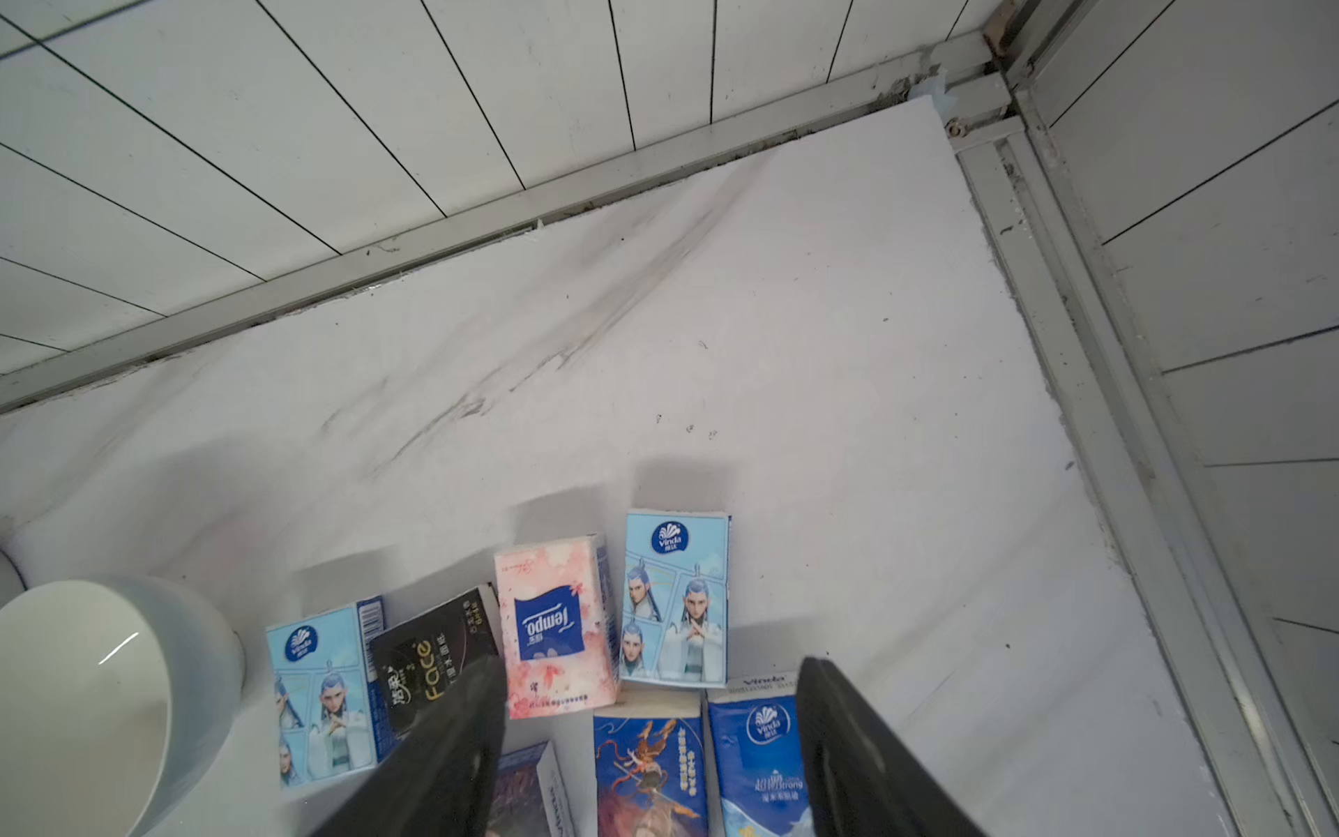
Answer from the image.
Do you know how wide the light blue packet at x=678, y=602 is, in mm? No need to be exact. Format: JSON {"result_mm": 49}
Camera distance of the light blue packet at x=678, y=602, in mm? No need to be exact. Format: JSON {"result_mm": 220}
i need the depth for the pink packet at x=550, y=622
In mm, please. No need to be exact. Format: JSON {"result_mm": 225}
